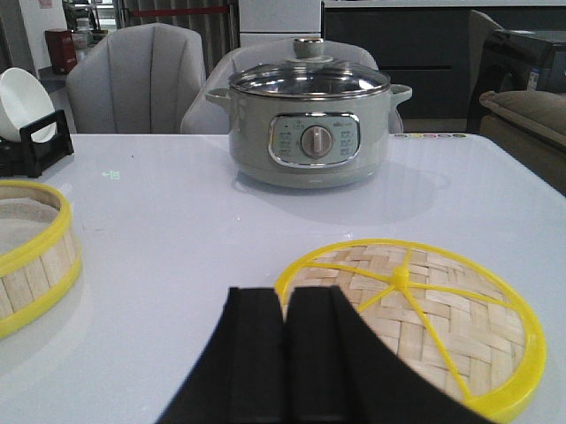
Question: What's the distance to the surface at (297, 97) from the camera position?
Answer: 21.6 in

Question: Check whether the distance from the camera to the surface at (404, 209) exceeds 9.2 in.
Answer: yes

Question: Could you estimate how far the surface at (496, 352) is from the camera?
Answer: 12.4 in

Question: The surface at (201, 350) — depth?
Answer: 13.8 in

Question: quick q: the surface at (471, 238) farther from cam than the surface at (227, 405)?
Answer: yes

Question: Tell me if the surface at (271, 212) is beyond 12 in from the camera.
Answer: yes

